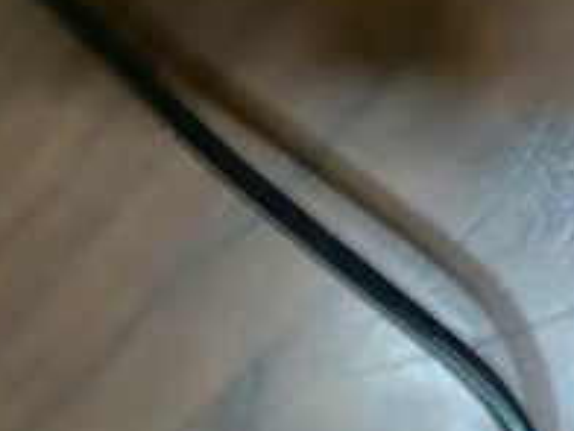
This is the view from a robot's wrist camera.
1. What's the camera's distance to pixel (525, 127)? (in centimetres) No need to be exact.
13
2. Of pixel (124, 326) and pixel (455, 83), which lies nearer to the camera?
pixel (455, 83)
3. Could you work out the distance between pixel (124, 326) and pixel (525, 127)? (in centimetres) No need to be exact.
7
4. How long would a straight line from pixel (554, 233) to pixel (209, 391) be? (in centimetres) No need to be exact.
6
5. what is distance of pixel (174, 21) to the camera
(in centimetres) No need to be exact.
13
6. As seen in the photo, which lies farther from the camera: pixel (209, 391) or pixel (429, 145)?
pixel (209, 391)
7. Work out how far pixel (554, 233) is from the camera's viewpoint. (in centimetres) No need to be exact.
13
8. Please give distance of pixel (429, 145) from pixel (455, 83). (in centimetres) No need to be exact.
1
